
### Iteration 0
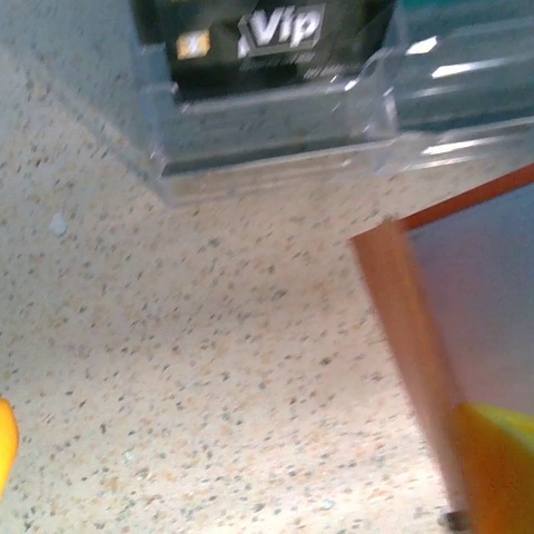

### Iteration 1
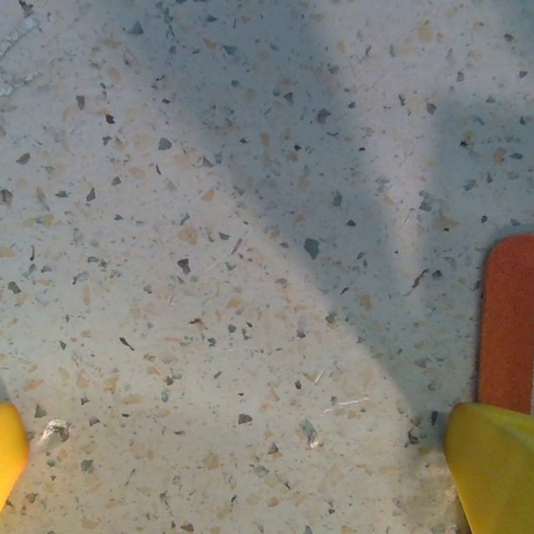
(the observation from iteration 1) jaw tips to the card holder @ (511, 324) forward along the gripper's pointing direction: 1.2 centimetres
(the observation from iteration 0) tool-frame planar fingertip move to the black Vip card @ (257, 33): right 0.9 centimetres, up 7.7 centimetres
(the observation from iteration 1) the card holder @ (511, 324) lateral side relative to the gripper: right
